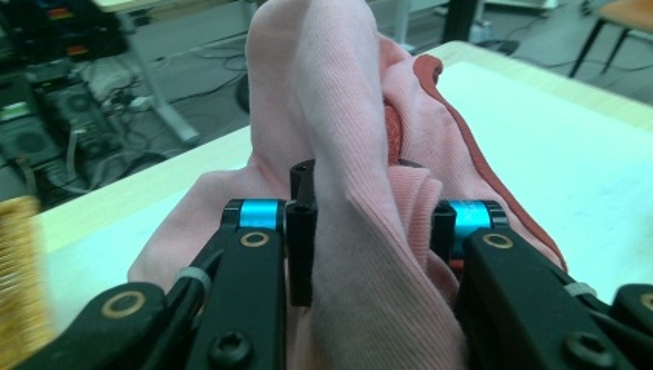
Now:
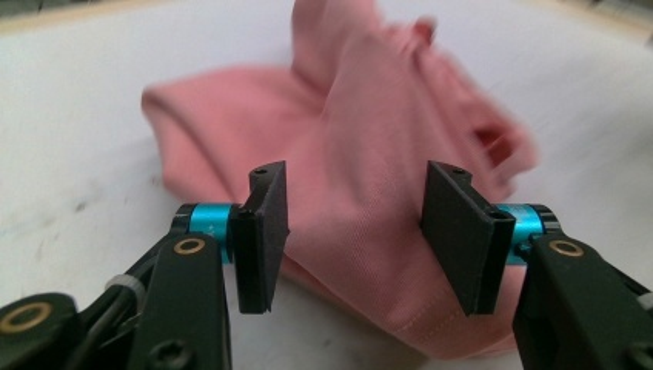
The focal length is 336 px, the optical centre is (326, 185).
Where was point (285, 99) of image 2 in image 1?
hidden
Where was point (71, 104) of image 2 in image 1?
hidden
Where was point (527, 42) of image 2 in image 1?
[585, 152]
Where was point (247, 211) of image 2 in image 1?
on the gripper
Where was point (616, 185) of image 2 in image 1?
out of view
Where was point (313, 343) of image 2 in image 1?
out of view
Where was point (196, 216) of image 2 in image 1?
on the gripper
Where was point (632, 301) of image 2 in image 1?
on the gripper
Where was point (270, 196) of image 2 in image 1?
on the gripper
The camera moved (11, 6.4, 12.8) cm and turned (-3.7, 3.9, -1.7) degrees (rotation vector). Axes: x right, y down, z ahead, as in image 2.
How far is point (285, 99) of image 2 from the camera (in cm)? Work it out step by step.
Match in image 1: hidden, so can't triangulate
Estimated depth ≈ 15.4 cm
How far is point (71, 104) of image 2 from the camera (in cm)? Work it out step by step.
Match in image 1: hidden, so can't triangulate
Estimated depth ≈ 19.8 cm
